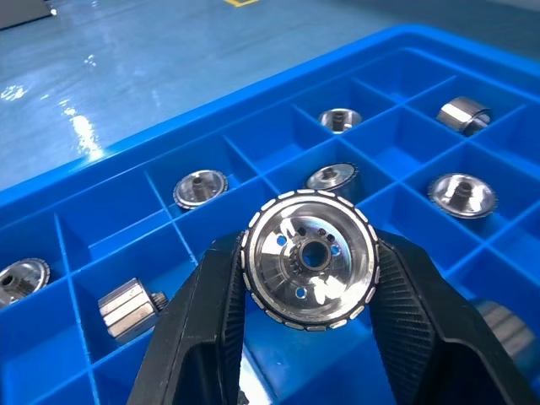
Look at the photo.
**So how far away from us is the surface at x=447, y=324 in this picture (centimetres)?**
The surface at x=447, y=324 sits about 6.0 cm away.

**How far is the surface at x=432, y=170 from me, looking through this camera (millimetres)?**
Close to 177 mm.

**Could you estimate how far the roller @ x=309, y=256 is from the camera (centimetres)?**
I'd say 8.8 cm.

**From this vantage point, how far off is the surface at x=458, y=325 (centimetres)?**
Estimated at 6.0 cm.

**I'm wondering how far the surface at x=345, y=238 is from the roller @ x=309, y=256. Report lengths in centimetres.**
Roughly 1.1 cm in a straight line.

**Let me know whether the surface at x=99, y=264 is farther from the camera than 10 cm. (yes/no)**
yes

